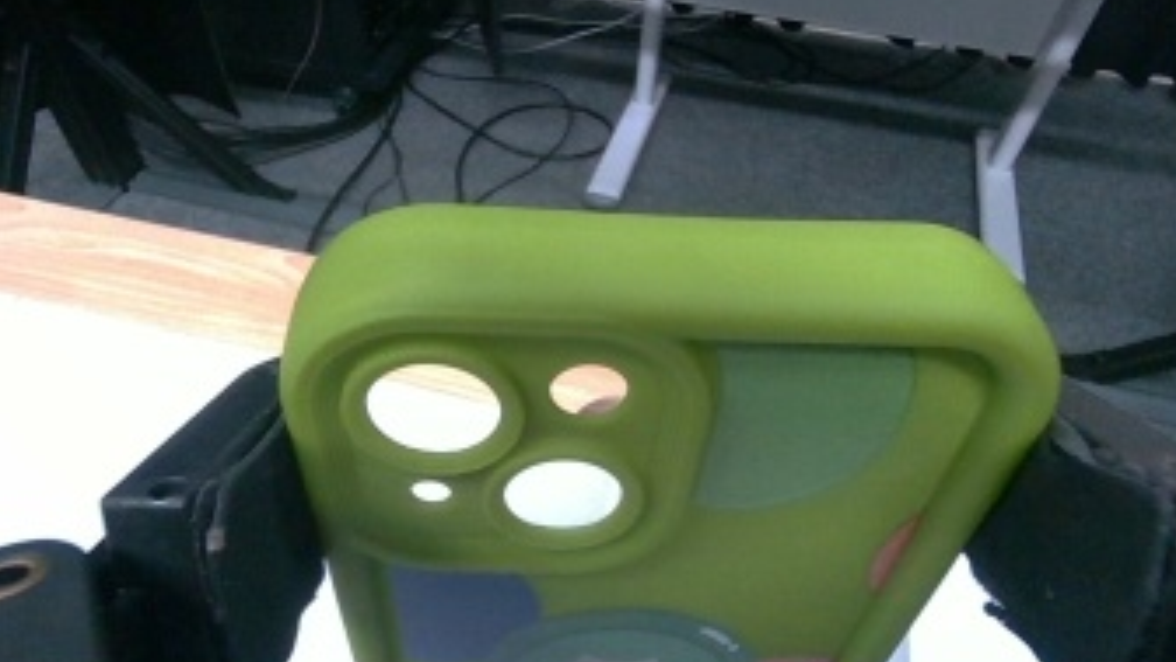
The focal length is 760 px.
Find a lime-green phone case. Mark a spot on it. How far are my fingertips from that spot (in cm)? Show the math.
Where the fingertips would meet: pixel (622, 392), depth ≈ 11.2 cm
Lime-green phone case: pixel (663, 429), depth ≈ 7.4 cm
Forward = object depth - fingertip depth = 7.4 - 11.2 = -3.8 cm
Right of the fingertips ≈ 0.1 cm
Down from the fingertips ≈ 0.1 cm
Distance = sqrt(forward^2 + right^2 + down^2) = sqrt((-3.8)^2 + 0.1^2 + 0.1^2) = 3.8 cm
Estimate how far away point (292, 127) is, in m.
1.578
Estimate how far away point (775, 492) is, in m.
0.081
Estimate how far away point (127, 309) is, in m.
0.457
